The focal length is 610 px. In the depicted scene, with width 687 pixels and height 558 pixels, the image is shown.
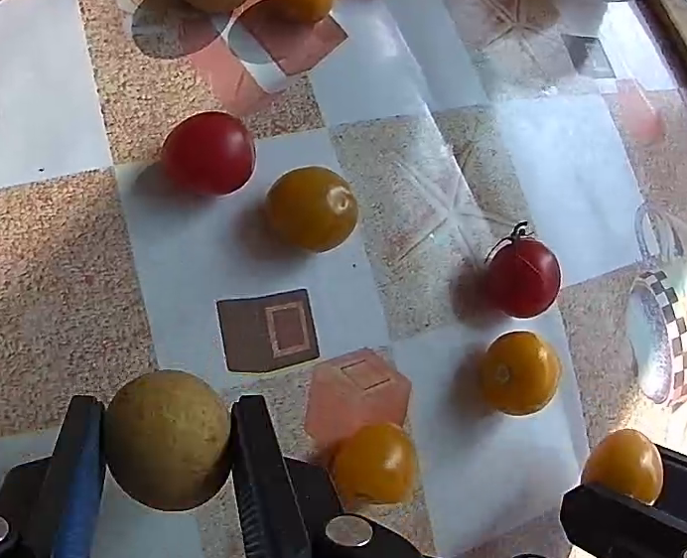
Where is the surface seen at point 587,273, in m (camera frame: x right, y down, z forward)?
(0.087, -0.001, 0.204)

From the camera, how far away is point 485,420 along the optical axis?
7.05 inches

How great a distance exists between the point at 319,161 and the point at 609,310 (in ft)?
0.38

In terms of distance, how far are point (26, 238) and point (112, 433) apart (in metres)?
0.07

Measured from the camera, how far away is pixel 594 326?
0.20m

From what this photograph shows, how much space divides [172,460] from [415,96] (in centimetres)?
14.0

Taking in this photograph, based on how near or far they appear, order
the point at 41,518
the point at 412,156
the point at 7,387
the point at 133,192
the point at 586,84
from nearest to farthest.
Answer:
the point at 41,518 < the point at 7,387 < the point at 133,192 < the point at 412,156 < the point at 586,84

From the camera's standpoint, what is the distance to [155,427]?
0.10m

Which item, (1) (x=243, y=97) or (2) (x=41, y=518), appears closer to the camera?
(2) (x=41, y=518)

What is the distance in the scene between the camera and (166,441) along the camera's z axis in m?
0.10

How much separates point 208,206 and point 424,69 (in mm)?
90

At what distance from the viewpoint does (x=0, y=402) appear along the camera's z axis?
0.440 feet

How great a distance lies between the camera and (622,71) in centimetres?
23.9

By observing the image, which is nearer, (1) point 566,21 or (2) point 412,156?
(2) point 412,156

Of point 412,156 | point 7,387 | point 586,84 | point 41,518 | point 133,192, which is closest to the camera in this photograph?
point 41,518

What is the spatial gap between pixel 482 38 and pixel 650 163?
8.8cm

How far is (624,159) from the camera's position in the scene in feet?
0.74

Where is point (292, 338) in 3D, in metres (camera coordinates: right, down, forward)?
(-0.014, 0.016, 0.164)

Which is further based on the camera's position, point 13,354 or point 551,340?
point 551,340

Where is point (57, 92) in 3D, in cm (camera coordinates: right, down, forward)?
(-8.0, -5.4, 15.6)

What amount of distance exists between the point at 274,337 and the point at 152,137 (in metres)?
0.07

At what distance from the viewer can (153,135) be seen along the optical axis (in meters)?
0.16

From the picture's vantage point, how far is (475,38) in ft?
0.69
